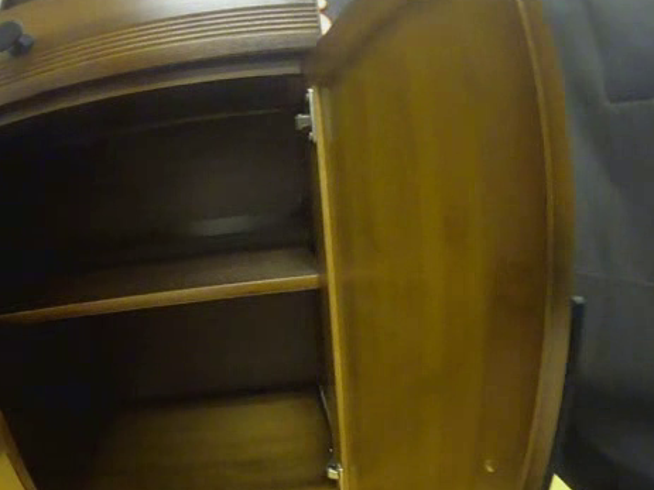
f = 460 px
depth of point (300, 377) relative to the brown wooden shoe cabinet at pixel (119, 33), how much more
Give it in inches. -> 3.8
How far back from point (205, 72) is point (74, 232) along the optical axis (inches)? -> 3.0
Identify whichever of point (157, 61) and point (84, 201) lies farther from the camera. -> point (84, 201)
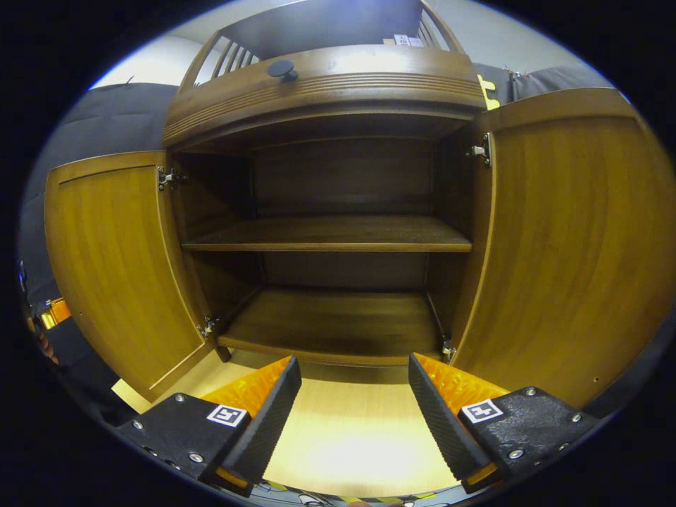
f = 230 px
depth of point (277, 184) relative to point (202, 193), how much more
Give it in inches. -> 1.8
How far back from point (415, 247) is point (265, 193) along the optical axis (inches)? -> 3.2
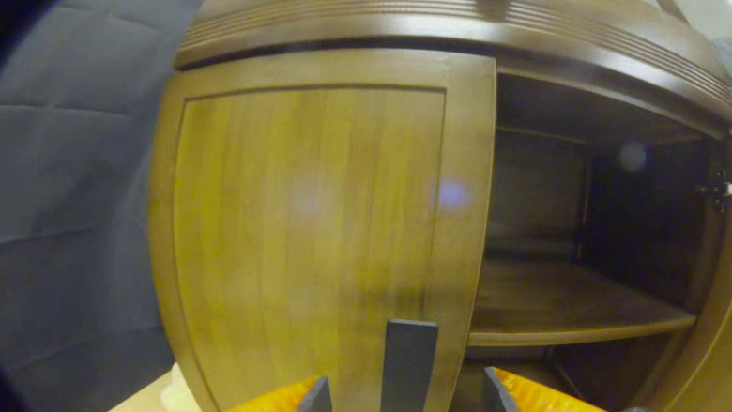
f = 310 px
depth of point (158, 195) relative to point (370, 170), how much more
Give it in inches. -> 1.0
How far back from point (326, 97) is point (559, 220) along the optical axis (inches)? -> 11.0
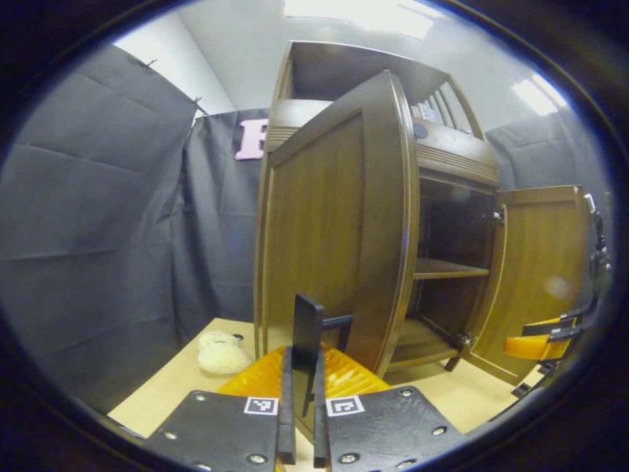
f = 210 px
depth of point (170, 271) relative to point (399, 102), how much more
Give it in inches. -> 30.1
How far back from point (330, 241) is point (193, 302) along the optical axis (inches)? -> 28.7
